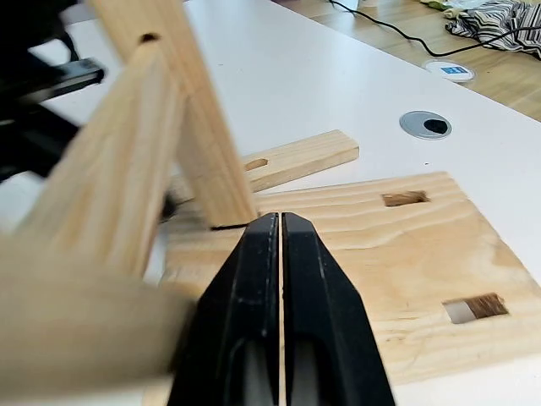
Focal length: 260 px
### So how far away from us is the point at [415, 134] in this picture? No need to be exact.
31 cm from the camera.

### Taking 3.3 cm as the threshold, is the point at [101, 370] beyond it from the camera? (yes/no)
Yes

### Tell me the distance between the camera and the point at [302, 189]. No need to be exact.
It's about 25 cm away.

